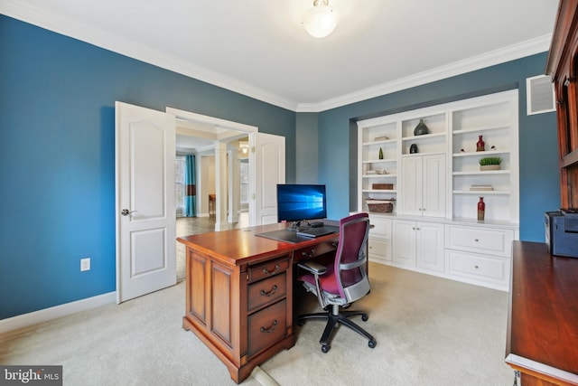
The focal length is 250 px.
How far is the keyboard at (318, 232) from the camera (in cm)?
215.8
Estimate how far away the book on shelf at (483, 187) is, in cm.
326.8
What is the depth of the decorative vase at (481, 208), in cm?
329.7
